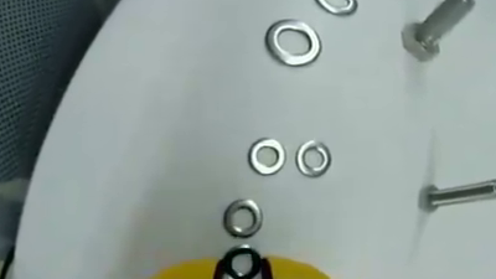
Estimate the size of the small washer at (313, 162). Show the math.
Real span ≈ 1.9 cm
Endpoints: (313, 140), (313, 176)
Apparent span = 176 - 140 = 36 px
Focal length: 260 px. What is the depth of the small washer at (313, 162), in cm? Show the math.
Depth = focal length × real span / apparent span = 260 × 1.9 / 36 = 13.7 cm
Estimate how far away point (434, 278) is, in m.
0.114
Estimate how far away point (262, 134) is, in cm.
13.7
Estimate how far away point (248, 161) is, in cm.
13.3
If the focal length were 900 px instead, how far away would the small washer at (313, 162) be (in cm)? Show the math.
Depth = focal length × real span / apparent span = 900 × 1.9 / 36 = 47.5 cm
